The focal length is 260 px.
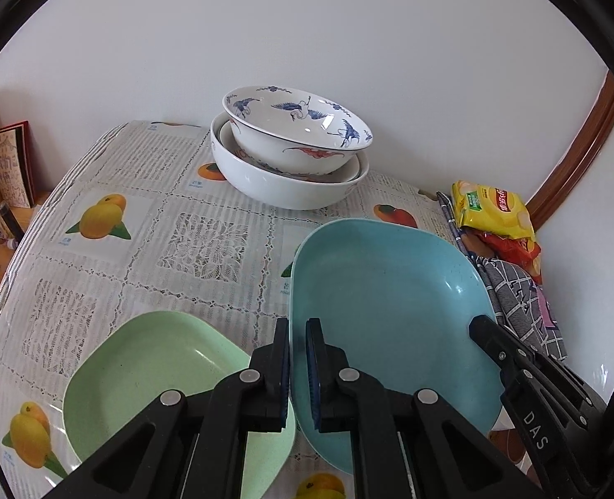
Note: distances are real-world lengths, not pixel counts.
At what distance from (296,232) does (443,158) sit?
0.36m

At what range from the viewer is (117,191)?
0.772ft

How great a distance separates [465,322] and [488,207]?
33.9cm

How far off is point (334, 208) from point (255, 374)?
0.28m

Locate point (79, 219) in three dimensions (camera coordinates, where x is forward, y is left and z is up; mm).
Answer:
(197, 250, 38)

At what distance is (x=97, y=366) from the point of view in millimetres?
115

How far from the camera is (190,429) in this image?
0.06 meters

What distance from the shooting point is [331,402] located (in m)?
0.07

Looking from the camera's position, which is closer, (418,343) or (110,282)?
(418,343)

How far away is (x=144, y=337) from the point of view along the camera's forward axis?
0.486 feet

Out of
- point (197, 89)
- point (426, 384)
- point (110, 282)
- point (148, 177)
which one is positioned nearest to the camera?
point (426, 384)

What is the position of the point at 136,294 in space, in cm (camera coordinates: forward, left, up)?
(18.1, 14.6, -3.7)

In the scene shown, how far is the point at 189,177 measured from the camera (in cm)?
28.4

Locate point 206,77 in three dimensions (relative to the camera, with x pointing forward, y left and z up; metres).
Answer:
(0.305, 0.149, 0.268)

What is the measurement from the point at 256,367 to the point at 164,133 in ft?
1.27

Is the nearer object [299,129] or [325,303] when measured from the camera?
[325,303]

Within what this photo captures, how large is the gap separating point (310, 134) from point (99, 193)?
294 millimetres

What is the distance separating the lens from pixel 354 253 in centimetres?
16.1

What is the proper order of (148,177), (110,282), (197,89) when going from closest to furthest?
(110,282)
(148,177)
(197,89)

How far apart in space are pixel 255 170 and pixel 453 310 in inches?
7.95

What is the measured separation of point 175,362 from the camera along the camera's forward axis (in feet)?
0.51

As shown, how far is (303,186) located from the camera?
235mm
